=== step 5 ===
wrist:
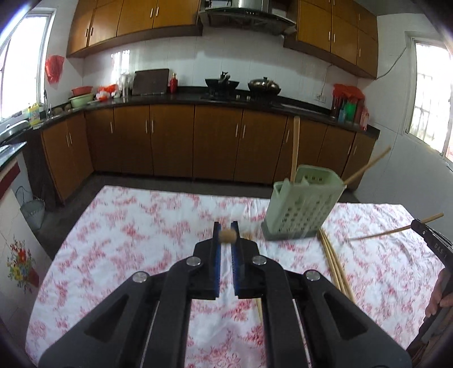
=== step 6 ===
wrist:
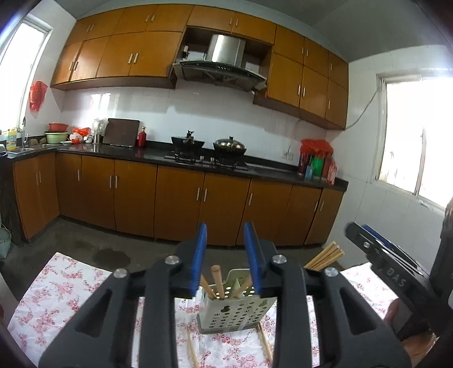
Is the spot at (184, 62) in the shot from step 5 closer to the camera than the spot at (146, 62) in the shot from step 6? No
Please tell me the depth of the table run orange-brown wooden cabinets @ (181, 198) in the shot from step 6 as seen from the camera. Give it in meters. About 1.34 m
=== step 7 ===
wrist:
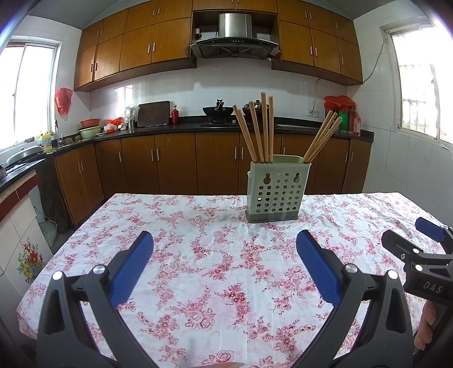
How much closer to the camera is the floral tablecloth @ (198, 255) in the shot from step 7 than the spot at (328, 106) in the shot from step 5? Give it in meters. 1.40 m
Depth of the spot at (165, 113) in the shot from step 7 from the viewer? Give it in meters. About 1.79 m
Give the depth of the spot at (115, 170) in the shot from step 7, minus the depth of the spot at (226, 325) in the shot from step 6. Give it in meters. 1.27 m
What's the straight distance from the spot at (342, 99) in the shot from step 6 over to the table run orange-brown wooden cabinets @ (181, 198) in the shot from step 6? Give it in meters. About 2.09 m
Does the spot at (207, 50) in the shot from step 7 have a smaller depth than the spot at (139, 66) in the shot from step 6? No
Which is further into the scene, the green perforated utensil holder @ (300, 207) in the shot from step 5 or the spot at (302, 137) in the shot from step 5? The spot at (302, 137) in the shot from step 5
